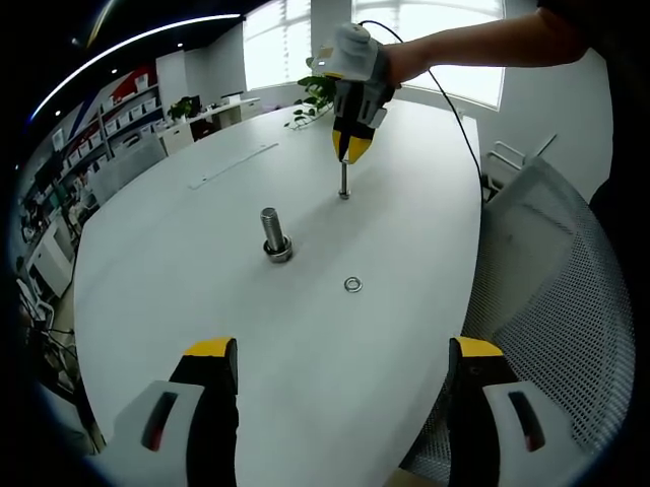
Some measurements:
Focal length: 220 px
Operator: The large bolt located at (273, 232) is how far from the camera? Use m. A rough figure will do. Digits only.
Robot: 0.23
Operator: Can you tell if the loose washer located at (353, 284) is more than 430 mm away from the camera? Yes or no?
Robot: no
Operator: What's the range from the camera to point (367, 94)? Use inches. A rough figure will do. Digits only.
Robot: 9
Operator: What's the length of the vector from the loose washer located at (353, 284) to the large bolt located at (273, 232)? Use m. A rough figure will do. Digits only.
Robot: 0.10
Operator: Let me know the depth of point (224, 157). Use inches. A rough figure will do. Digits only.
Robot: 21
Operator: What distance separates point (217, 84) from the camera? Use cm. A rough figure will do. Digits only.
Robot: 278
